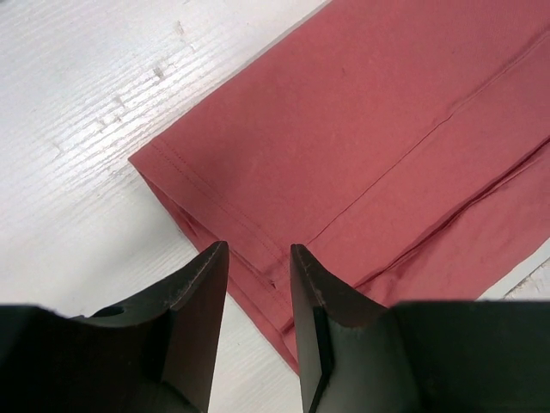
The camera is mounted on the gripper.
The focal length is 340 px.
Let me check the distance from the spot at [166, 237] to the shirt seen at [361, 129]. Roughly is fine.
roughly 16 cm
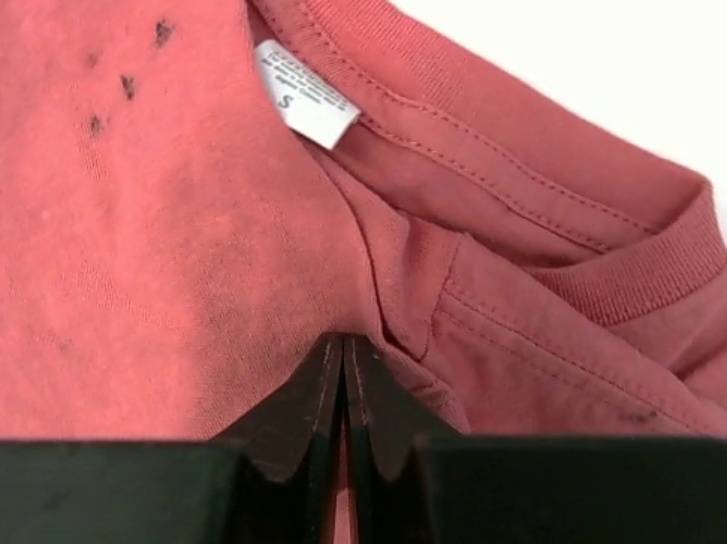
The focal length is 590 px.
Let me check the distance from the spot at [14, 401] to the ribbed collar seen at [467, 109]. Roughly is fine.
roughly 14 cm
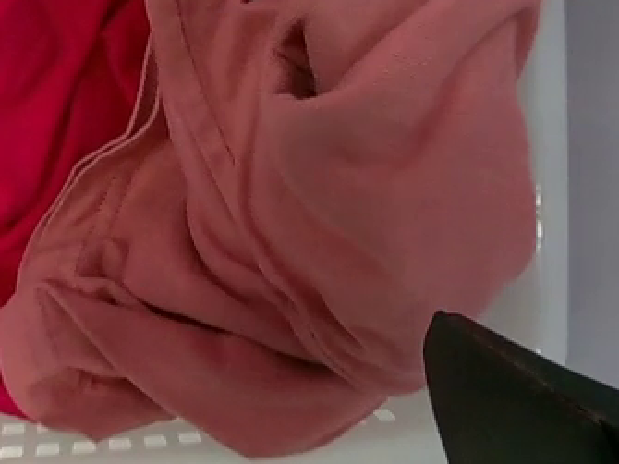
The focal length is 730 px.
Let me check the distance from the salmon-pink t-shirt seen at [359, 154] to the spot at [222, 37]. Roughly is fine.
roughly 5 cm
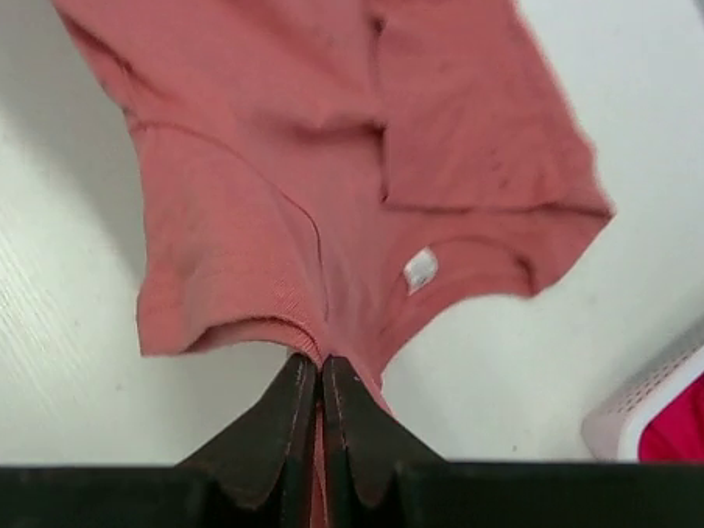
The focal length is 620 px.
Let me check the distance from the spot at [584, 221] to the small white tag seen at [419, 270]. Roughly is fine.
roughly 15 cm
